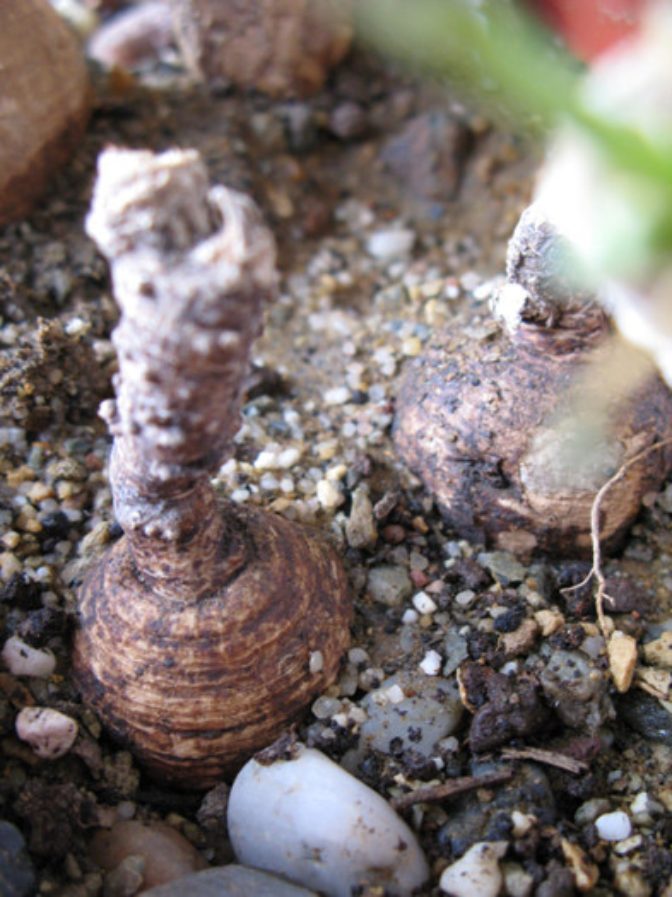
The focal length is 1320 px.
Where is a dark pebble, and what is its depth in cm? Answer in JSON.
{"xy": [229, 885], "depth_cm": 12.0}
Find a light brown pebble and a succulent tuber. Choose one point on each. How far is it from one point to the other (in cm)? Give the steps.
Light brown pebble: at (147, 846), depth ≈ 12.8 cm
Succulent tuber: at (187, 554), depth ≈ 12.9 cm
Difference in the image plane ≈ 2.9 cm
Depth difference = 12.9 − 12.8 = 0.1 cm
Total distance = √(difference in the image plane² + depth difference²) = √(2.9² + 0.1²) = 2.9 cm
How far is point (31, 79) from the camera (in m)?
0.162
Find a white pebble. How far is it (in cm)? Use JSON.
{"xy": [47, 732], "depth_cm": 12.8}
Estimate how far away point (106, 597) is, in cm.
13.5
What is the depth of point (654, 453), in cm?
14.8
